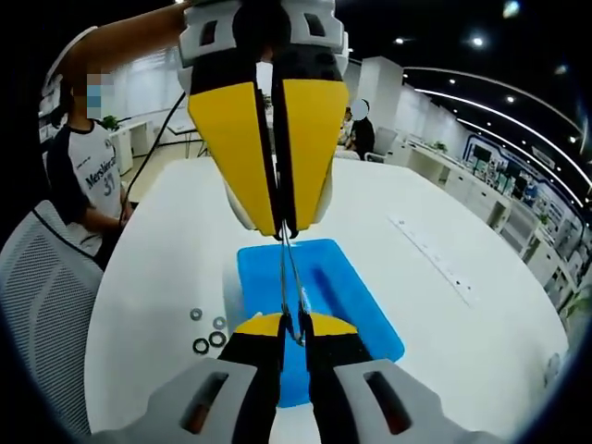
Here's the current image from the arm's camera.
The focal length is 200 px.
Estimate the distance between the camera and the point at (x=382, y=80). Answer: 301 cm
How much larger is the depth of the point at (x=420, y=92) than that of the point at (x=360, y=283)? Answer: 334 cm
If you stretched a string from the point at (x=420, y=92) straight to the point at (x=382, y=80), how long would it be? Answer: 160 cm
